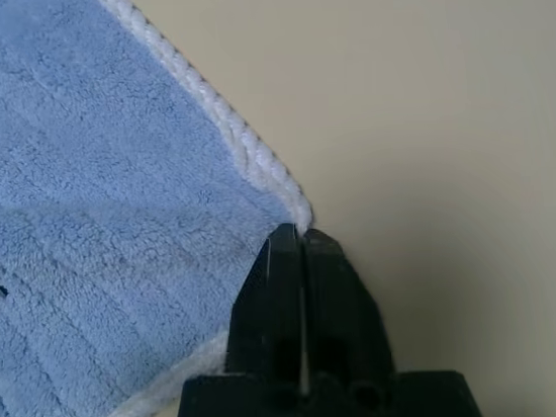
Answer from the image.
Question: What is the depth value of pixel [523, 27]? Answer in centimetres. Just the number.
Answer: 16.8

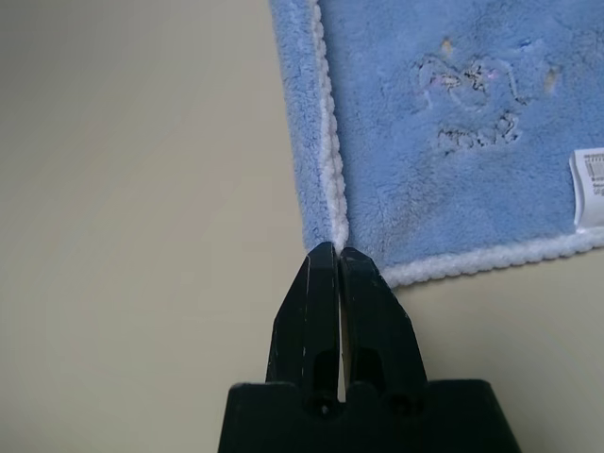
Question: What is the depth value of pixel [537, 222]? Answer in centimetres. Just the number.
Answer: 14.8

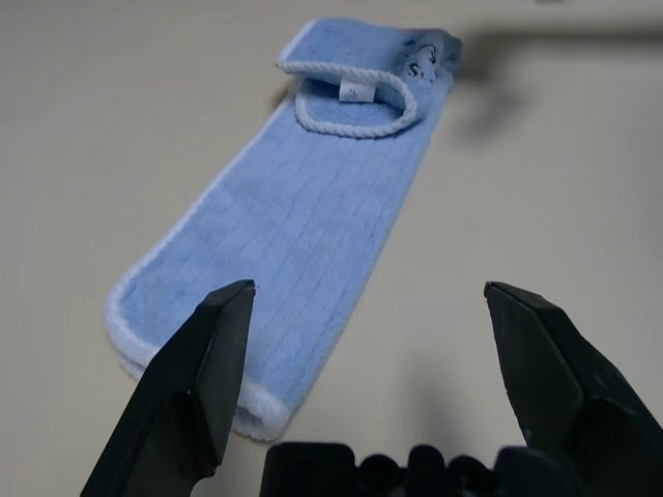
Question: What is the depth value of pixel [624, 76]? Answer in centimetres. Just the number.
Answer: 32.4

